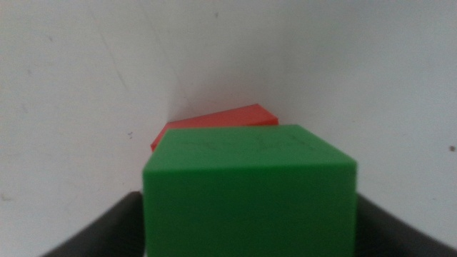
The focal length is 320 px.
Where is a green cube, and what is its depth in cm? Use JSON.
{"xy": [249, 193], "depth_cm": 9.2}
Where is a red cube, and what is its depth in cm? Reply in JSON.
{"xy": [213, 119], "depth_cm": 16.5}
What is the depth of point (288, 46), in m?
0.170
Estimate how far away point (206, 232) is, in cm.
9.2
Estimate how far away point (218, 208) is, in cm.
9.2
